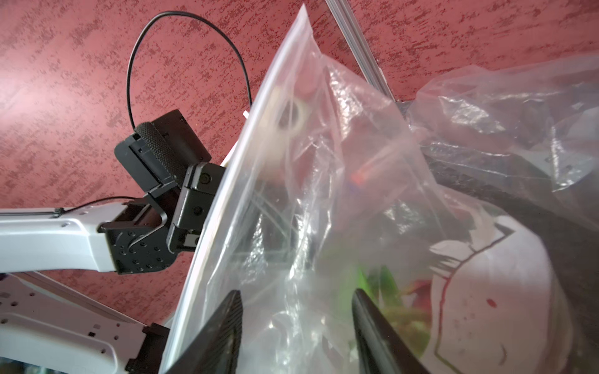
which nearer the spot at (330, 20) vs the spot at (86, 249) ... The spot at (86, 249)
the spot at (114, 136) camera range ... 499 millimeters
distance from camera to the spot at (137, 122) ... 506 millimeters
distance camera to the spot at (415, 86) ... 580 millimeters
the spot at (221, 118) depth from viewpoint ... 564 millimeters
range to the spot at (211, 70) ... 528 millimeters
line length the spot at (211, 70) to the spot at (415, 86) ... 547 millimeters
